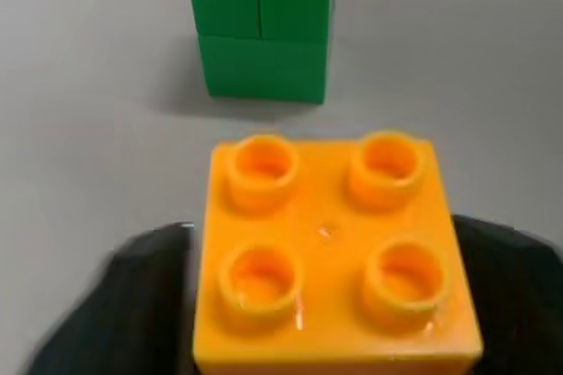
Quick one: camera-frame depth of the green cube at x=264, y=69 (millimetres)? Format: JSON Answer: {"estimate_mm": 117}
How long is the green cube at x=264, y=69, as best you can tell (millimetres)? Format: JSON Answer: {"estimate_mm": 29}
